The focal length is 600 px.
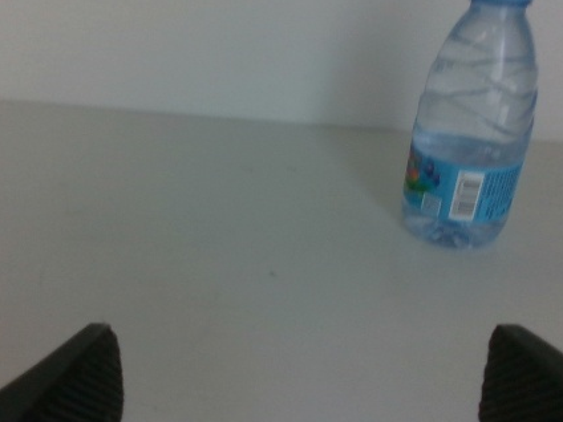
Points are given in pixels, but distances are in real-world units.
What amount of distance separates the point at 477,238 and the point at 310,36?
22.6cm

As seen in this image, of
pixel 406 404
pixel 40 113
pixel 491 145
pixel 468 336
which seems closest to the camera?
pixel 406 404

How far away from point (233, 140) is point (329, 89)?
0.10m

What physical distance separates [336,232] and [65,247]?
0.17 metres

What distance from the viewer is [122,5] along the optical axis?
0.49 m

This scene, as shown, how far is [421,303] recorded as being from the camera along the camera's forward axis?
13.24 inches

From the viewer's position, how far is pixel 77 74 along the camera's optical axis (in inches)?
20.77

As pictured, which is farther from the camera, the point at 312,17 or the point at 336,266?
the point at 312,17

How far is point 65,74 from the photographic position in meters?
0.53

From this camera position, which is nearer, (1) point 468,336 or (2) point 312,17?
(1) point 468,336

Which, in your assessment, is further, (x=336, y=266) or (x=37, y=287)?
(x=336, y=266)

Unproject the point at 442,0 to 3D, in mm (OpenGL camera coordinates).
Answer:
(127, 166, -476)

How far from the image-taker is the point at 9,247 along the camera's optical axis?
354 mm

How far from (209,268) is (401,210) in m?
0.14

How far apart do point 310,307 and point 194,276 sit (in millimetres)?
69

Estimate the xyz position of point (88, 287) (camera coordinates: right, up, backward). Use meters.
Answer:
(-0.106, -0.042, -0.329)

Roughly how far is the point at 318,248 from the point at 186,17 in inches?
9.49

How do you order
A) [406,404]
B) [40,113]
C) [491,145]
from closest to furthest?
[406,404]
[491,145]
[40,113]

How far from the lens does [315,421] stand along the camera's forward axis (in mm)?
263

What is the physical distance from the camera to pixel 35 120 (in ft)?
1.66

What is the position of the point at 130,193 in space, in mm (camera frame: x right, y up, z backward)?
(-105, 13, -418)

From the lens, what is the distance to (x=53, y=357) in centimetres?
9.8

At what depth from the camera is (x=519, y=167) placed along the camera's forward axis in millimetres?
357
